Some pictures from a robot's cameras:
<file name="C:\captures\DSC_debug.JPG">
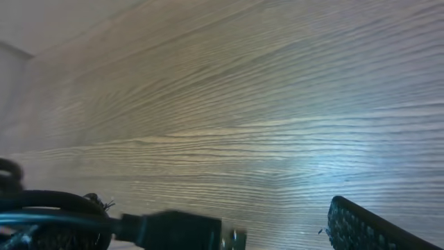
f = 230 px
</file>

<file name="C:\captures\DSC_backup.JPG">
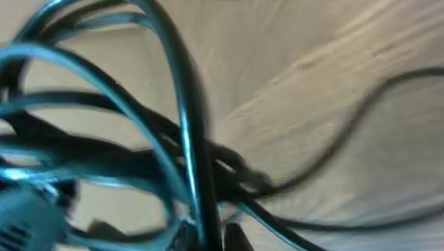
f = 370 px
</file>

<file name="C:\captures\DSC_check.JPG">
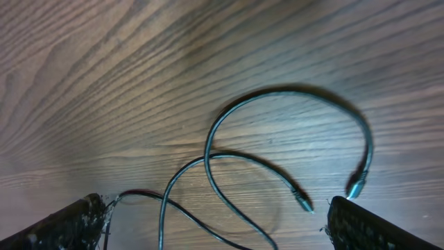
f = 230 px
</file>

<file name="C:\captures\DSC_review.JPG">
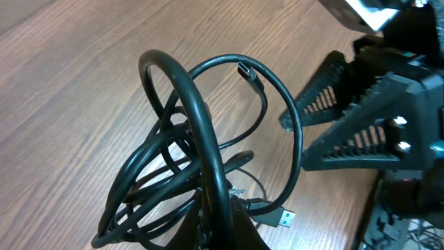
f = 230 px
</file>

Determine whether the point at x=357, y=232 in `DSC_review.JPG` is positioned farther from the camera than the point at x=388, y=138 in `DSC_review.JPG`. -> Yes.
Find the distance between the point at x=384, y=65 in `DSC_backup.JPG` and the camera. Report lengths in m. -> Maybe 0.329 m.
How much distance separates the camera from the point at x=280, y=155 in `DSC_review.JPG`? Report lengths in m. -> I'd estimate 0.427 m.
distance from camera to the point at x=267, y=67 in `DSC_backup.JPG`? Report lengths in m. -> 0.512 m, roughly.
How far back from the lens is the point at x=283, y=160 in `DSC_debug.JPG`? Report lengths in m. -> 0.295 m.
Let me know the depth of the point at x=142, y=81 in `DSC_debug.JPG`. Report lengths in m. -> 0.486 m, roughly.
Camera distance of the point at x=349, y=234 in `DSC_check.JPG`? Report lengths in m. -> The point at x=349, y=234 in `DSC_check.JPG` sits about 0.082 m away.
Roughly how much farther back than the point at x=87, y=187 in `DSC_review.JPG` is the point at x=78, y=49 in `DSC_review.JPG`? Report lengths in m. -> Depth difference is 0.076 m.
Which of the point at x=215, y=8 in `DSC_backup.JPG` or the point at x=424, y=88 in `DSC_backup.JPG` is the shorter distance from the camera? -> The point at x=424, y=88 in `DSC_backup.JPG`, by the look of it.
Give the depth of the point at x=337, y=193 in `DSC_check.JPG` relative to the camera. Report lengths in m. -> It's 0.217 m away.
